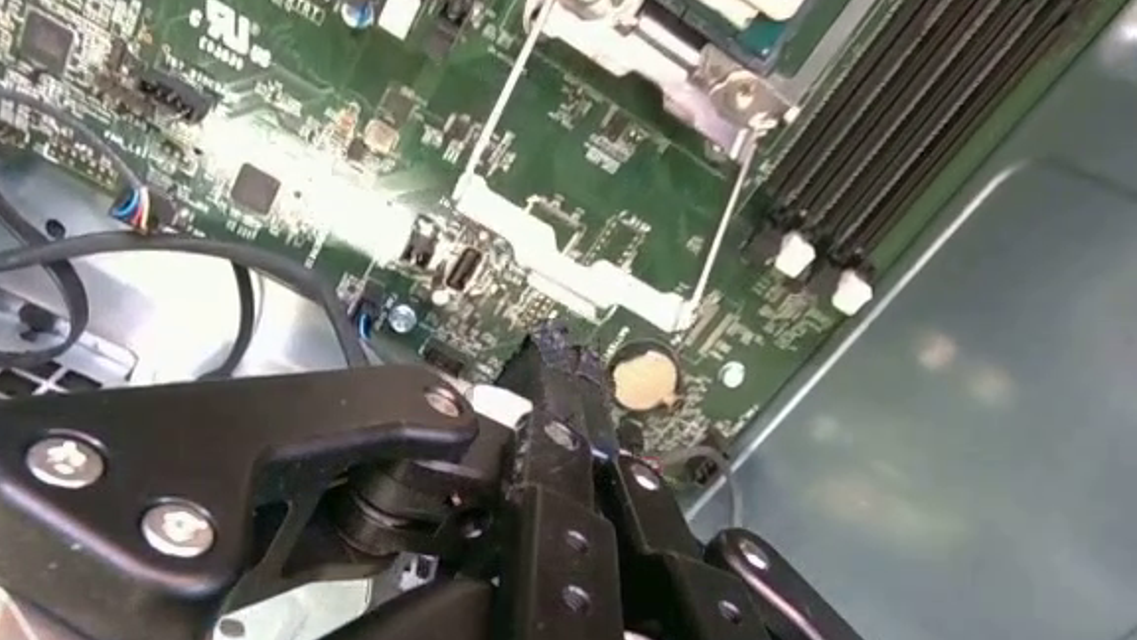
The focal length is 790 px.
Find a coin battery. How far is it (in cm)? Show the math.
Position in the image: (640, 374)
Opposite edges: (640, 343), (650, 410)
Size in pixels = √((650 − 640)² + (410 − 343)²) = 68 px
Physical size ≈ 2.1 cm
Depth = focal length × physical size ÷ size in pixels = 790 × 2.1 ÷ 68 = 24.4 cm
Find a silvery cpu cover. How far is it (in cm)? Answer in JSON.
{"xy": [652, 52], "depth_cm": 18.7}
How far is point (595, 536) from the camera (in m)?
0.094
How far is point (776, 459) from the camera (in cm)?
23.3
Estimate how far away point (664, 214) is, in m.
0.214
